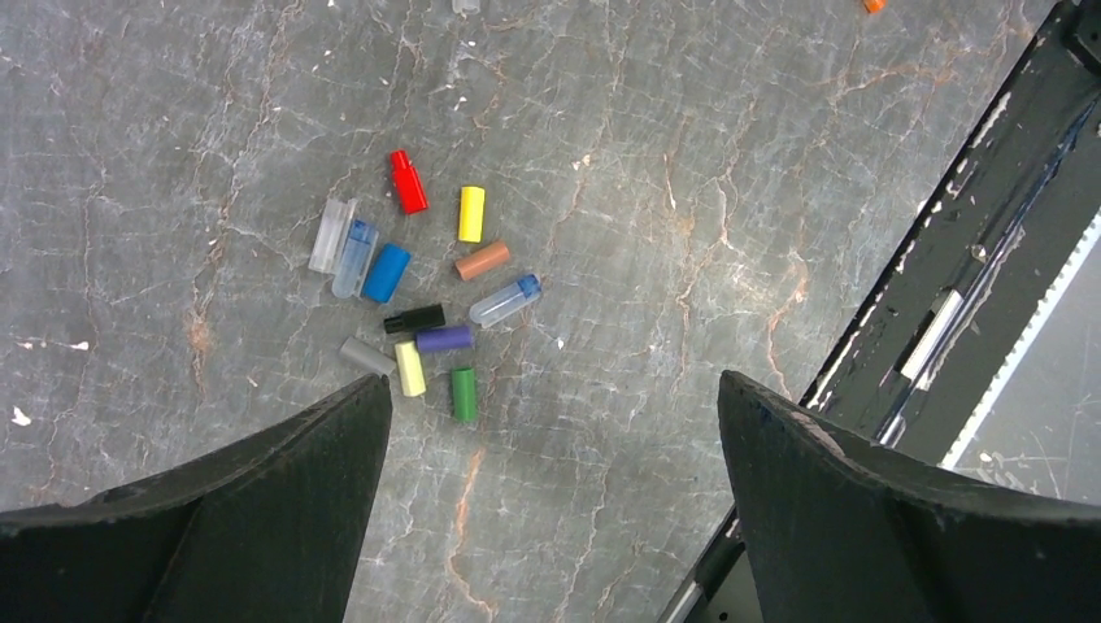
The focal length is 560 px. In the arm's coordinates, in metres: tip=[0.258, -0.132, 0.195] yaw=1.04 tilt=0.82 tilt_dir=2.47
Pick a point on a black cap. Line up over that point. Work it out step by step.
Black cap: at (418, 318)
Where the gripper would land: (508, 323)
Error right in the image ≈ -0.051 m
Error up in the image ≈ 0.005 m
Image right, in the arm's axes = (cos(yaw), sin(yaw)) = (cos(1.04), sin(1.04)) = (0.506, 0.862)
Image up, in the arm's axes = (-sin(yaw), cos(yaw)) = (-0.862, 0.506)
Move = error right × image right + error up × image up = -0.051 × (0.506, 0.862) + 0.005 × (-0.862, 0.506) = (-0.030, -0.041) m
Target = tip + move = (0.258, -0.132) + (-0.030, -0.041) = (0.228, -0.173) m
Distance to move = √((-0.030)² + (-0.041)²) = 0.051 m
Lined up before moving (within 0.02 m)? 0.051 ≥ 0.02, so no
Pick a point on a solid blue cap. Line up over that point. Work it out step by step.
Solid blue cap: at (391, 262)
Where the gripper would land: (508, 323)
Error right in the image ≈ -0.065 m
Error up in the image ≈ 0.036 m
Image right, in the arm's axes = (cos(yaw), sin(yaw)) = (cos(1.04), sin(1.04)) = (0.506, 0.862)
Image up, in the arm's axes = (-sin(yaw), cos(yaw)) = (-0.862, 0.506)
Move = error right × image right + error up × image up = -0.065 × (0.506, 0.862) + 0.036 × (-0.862, 0.506) = (-0.064, -0.038) m
Target = tip + move = (0.258, -0.132) + (-0.064, -0.038) = (0.194, -0.170) m
Distance to move = √((-0.064)² + (-0.038)²) = 0.074 m
Lined up before moving (within 0.02 m)? 0.074 ≥ 0.02, so no
